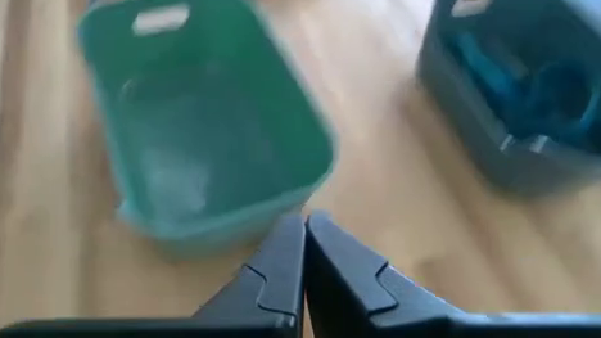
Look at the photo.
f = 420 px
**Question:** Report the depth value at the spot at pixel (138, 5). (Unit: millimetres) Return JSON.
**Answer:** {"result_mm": 237}

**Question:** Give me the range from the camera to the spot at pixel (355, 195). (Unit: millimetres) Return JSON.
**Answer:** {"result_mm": 258}

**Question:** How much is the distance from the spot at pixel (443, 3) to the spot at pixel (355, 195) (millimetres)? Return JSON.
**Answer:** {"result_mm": 150}

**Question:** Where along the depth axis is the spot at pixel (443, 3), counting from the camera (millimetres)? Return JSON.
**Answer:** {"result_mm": 292}

